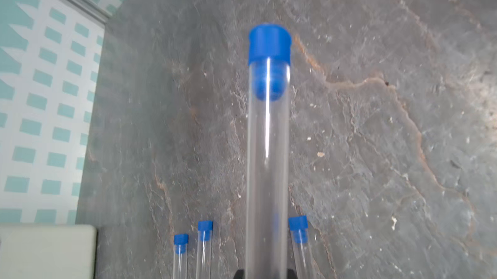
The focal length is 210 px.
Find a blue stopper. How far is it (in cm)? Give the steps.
Pixel: (270, 38)
Endpoints: (250, 44), (291, 44)
Span in the image = 291 - 250 = 41 px
Actual span: about 1.4 cm
Depth = focal length * actual span / span in the image = 210 * 1.4 / 41 = 7.2 cm
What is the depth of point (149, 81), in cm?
39.0
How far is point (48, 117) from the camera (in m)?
0.490
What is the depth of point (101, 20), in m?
0.633
